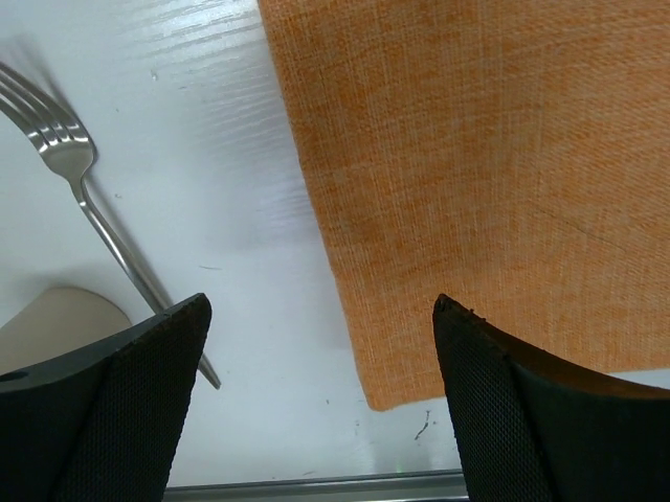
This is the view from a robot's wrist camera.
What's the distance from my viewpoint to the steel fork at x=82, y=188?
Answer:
19.3 centimeters
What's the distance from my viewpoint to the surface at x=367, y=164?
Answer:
15.9 centimeters
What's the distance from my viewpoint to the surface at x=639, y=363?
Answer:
21.4 centimeters
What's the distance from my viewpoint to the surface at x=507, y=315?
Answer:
20.0 centimeters
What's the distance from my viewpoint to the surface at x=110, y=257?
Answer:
22.4 centimeters
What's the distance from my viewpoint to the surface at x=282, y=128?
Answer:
17.4 centimeters
